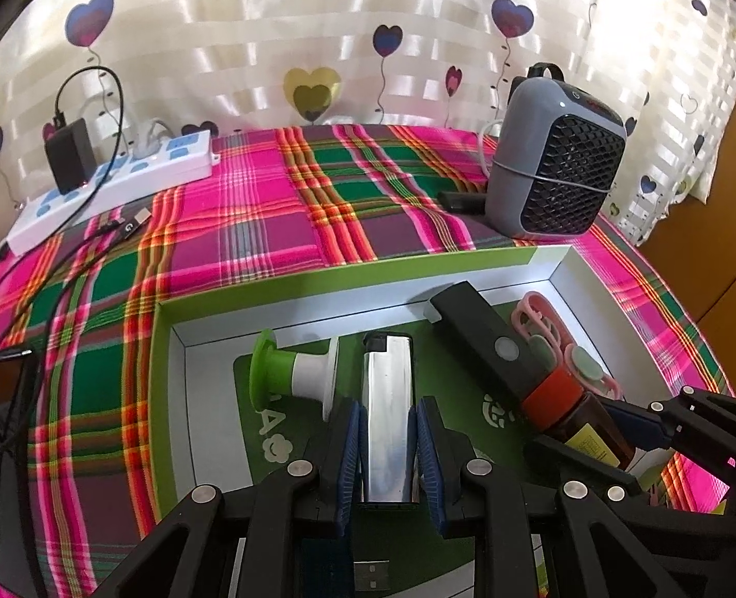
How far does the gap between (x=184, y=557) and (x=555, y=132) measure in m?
0.26

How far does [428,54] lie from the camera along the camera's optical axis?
1.032 ft

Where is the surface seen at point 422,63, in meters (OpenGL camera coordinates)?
(0.064, 0.305, -0.325)

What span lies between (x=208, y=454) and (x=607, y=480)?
0.16m

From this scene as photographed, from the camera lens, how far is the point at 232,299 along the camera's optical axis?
0.423 ft

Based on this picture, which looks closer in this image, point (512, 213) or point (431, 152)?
point (512, 213)

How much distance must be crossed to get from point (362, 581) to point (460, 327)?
4.46 inches

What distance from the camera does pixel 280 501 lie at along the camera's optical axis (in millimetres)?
62

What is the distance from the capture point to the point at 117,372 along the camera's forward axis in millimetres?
125

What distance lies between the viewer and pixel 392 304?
6.50 inches

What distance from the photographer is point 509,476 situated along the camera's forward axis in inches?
2.63

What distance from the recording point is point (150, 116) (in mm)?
257

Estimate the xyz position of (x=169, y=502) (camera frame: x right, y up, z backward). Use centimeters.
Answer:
(-6.6, -6.4, -7.3)

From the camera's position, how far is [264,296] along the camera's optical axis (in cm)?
13.4

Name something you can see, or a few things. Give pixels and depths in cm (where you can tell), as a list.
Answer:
- white power strip (117, 185)
- shiny silver lighter (389, 413): 11.8 cm
- shallow box (344, 278): 14.2 cm

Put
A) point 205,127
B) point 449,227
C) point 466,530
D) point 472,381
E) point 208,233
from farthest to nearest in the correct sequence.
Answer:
point 205,127 > point 449,227 > point 208,233 > point 472,381 > point 466,530

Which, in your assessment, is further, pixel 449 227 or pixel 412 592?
pixel 449 227

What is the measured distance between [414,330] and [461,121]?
0.40 metres
